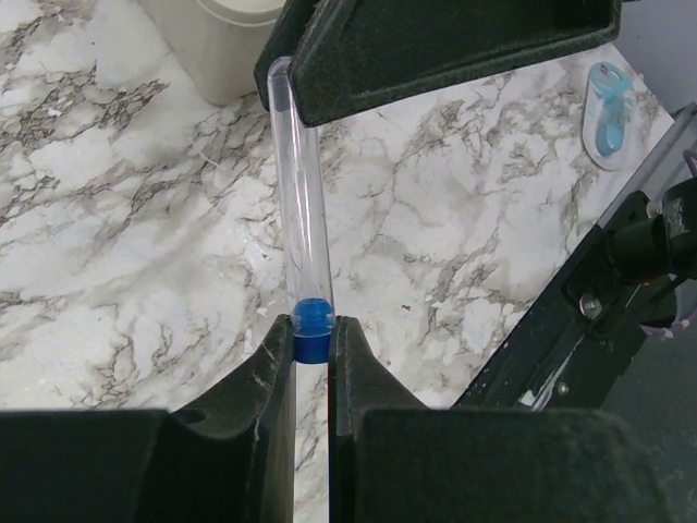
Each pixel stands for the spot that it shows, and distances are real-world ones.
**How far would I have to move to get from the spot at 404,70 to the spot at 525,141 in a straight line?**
About 48 centimeters

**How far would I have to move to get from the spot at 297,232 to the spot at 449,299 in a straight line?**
About 34 centimeters

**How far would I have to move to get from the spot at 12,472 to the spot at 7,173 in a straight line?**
About 39 centimeters

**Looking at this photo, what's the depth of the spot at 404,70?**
About 11 centimeters

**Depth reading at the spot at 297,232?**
About 13 centimeters

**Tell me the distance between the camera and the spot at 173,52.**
About 41 centimeters

